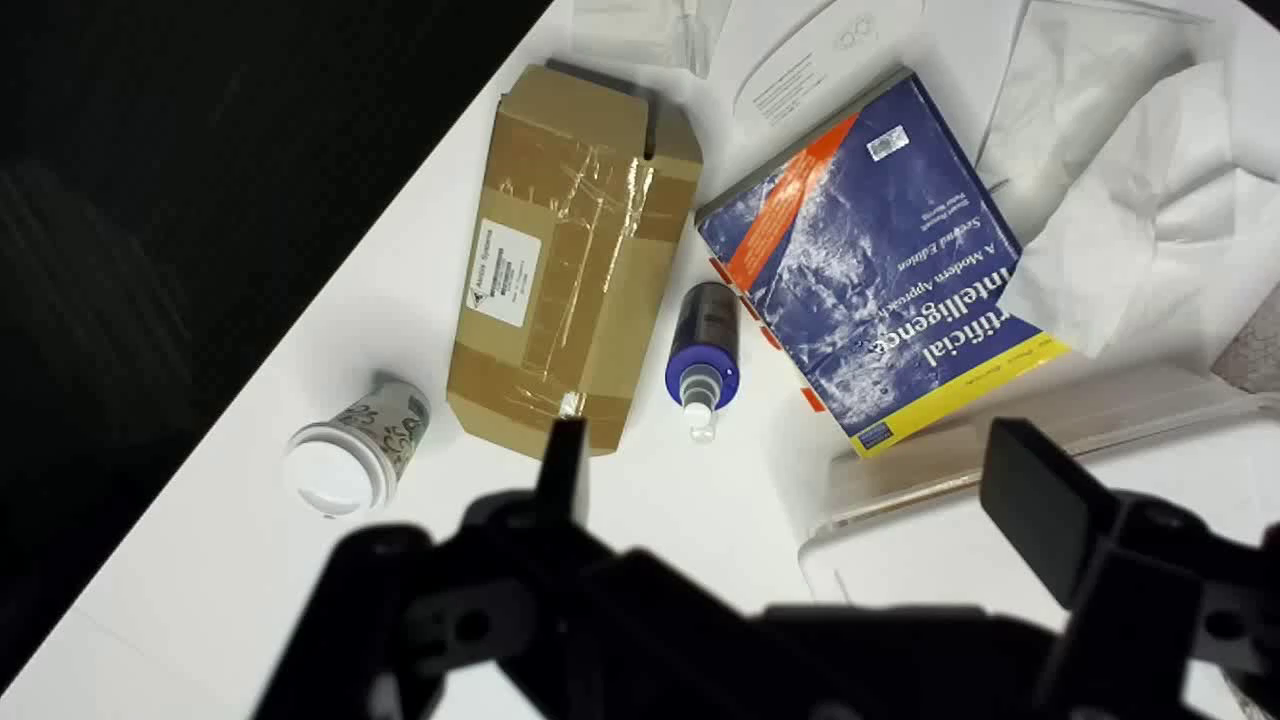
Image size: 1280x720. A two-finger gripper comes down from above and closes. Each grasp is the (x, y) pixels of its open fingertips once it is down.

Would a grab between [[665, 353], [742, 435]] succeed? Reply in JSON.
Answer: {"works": true}

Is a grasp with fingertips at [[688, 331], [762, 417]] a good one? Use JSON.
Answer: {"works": false, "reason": "slips"}

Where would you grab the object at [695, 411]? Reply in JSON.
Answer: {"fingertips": [[645, 372], [759, 397]]}

